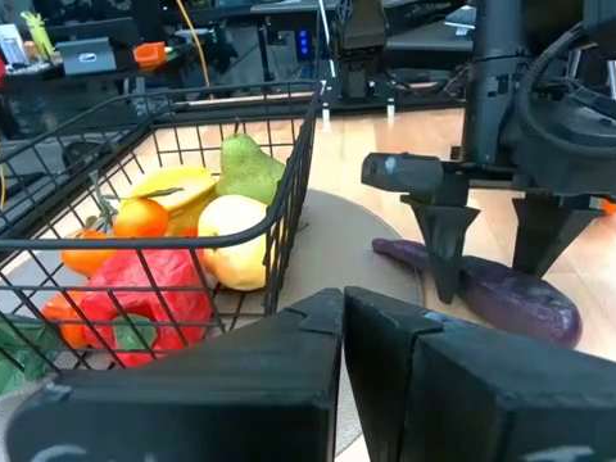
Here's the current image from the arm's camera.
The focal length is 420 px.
The distance from the surface at (556, 200) to the round grey mat near (333, 244) is 18 centimeters.
The real-world distance between the yellow starfruit near (176, 190) and the red pepper near (135, 302) is approximately 13 centimeters.
Given the surface at (253, 366) and the red pepper near (135, 302), the farther one from the lens is the red pepper near (135, 302).
Comparing how far the yellow starfruit near (176, 190) and the lemon near (235, 267) are from the camera, the farther is the yellow starfruit.
The picture puts the green pear-like fruit near (244, 163) at a depth of 37 centimeters.
The vector from the surface at (181, 190) to the surface at (268, 342) has a length of 32 centimeters.
Of the round grey mat near (333, 244) and the surface at (556, 200), the more distant from the viewpoint is the round grey mat near (333, 244).
The distance from the camera to the surface at (268, 342) is 6 centimeters.
